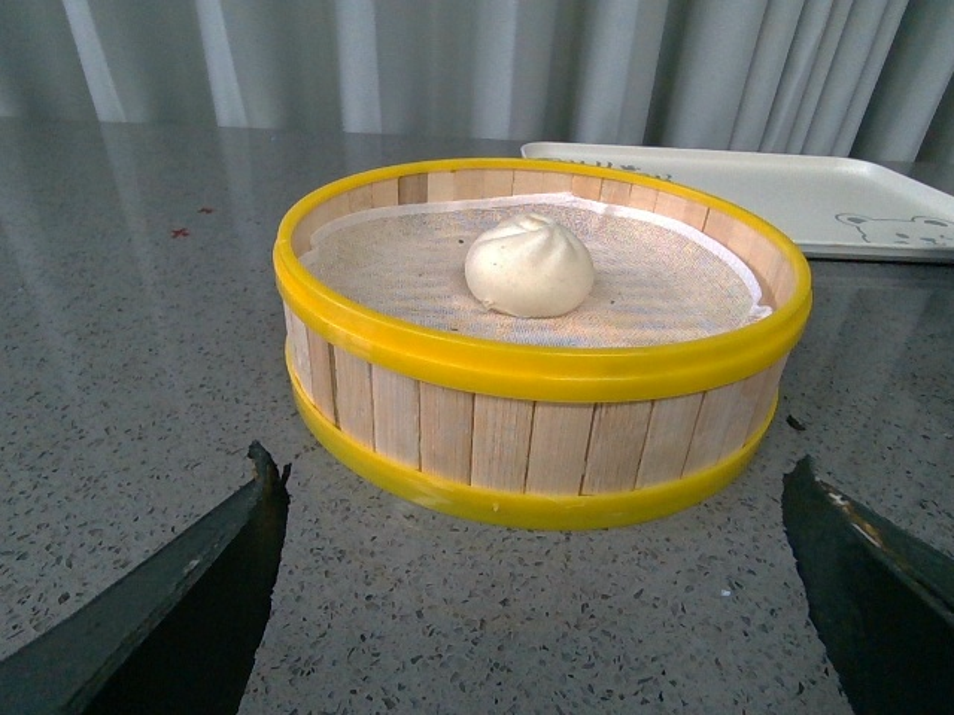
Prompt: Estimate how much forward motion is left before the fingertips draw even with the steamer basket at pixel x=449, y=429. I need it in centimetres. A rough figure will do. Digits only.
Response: 7

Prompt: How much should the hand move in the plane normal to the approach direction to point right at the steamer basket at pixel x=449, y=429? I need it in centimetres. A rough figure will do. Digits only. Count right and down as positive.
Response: -2, 4

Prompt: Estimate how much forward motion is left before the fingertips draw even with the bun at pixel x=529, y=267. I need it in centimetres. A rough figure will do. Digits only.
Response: 16

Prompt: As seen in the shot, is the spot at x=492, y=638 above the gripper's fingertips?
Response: nope

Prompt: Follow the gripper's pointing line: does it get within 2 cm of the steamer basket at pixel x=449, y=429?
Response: nope

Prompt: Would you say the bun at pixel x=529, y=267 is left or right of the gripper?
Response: right

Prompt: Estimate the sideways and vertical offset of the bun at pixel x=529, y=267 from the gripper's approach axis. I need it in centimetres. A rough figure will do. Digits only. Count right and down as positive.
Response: 1, 2

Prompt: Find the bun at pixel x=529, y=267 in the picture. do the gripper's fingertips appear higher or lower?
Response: lower

